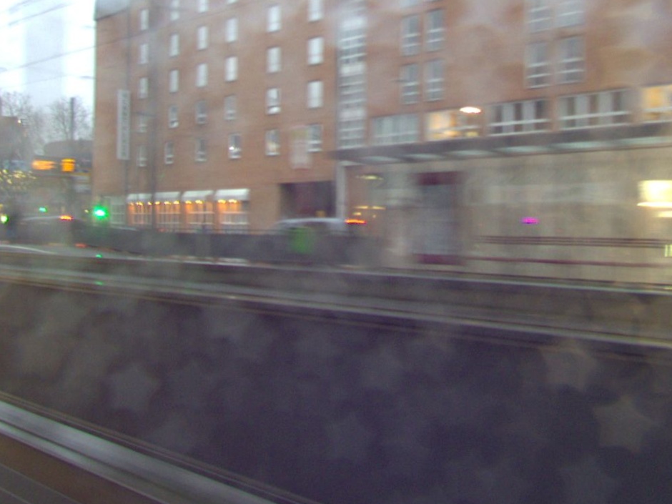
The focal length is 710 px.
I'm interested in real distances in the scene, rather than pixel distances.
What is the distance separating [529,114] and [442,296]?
31.5 metres

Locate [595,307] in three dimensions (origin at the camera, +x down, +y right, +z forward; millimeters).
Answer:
(801, 3903, 10899)

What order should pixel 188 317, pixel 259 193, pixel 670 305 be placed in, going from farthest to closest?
pixel 259 193 → pixel 188 317 → pixel 670 305

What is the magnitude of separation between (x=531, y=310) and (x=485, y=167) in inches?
193

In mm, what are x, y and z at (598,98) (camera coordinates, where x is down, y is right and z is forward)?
(-7645, 13448, 36396)

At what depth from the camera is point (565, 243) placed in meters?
14.4

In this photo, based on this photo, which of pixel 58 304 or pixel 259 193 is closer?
pixel 58 304

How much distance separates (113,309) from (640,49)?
28.3 m

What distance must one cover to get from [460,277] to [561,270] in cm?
230

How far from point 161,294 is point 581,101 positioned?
84.5ft

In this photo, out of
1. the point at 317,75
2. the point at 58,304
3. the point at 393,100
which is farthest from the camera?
the point at 317,75

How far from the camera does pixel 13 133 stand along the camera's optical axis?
2973 centimetres

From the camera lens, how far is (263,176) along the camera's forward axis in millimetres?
48561

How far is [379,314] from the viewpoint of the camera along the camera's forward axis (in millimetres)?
11898

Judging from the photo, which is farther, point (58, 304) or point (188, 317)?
point (58, 304)

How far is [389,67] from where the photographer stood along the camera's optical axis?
41.3 meters

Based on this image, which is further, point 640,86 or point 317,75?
point 317,75

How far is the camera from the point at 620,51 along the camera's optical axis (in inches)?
1289

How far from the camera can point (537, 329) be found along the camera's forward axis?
10.5m

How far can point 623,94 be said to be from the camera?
116 feet

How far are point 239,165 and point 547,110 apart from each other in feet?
70.4

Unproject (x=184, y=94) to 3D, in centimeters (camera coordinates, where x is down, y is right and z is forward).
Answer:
(-1184, -1176, 5417)

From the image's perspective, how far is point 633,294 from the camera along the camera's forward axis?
1184cm
